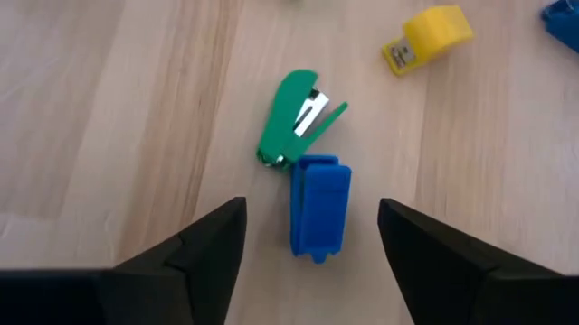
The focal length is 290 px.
Operator: To aim the TCP right at the blue stapler at column 320, row 177, is that up or down in the image?
Robot: up
Operator: Tell me the distance from the viewpoint to the blue stapler at column 320, row 177. Measure in millimeters.
Robot: 103
